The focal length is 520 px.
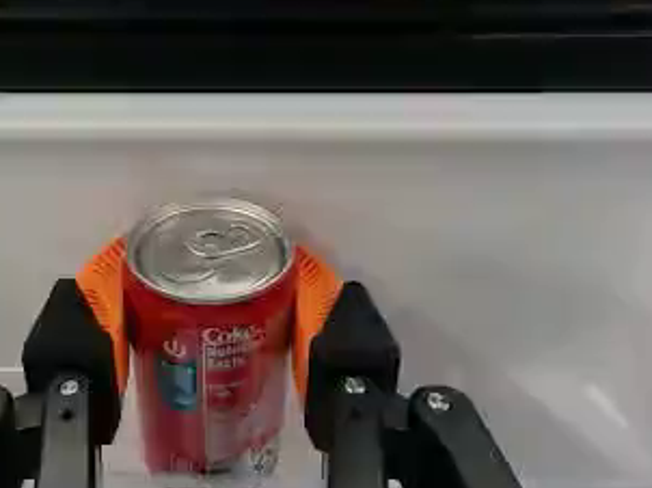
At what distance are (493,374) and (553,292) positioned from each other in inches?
1.90

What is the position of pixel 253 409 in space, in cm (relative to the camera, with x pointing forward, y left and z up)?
(17.5, 2.4, -5.3)

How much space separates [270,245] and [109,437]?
7.1 cm

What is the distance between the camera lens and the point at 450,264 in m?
0.218

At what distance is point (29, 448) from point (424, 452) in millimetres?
89

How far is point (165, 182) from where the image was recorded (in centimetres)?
17.5

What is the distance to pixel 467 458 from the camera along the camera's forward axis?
124 mm

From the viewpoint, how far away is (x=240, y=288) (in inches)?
5.98

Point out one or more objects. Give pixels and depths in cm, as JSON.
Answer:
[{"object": "red drink can", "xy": [214, 378], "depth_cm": 16.1}, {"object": "white door bin", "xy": [542, 219], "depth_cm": 21.0}]

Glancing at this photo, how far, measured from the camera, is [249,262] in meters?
0.160

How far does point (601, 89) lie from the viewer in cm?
18.3

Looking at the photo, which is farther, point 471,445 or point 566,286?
point 566,286

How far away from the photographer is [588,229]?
0.707ft

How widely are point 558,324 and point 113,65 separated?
205 millimetres

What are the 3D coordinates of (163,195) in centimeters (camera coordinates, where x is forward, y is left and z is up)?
(17.9, 5.8, 1.7)

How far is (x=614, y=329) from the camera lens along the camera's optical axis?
24.2 centimetres

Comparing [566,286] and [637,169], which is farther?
[566,286]

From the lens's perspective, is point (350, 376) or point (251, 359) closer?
point (350, 376)
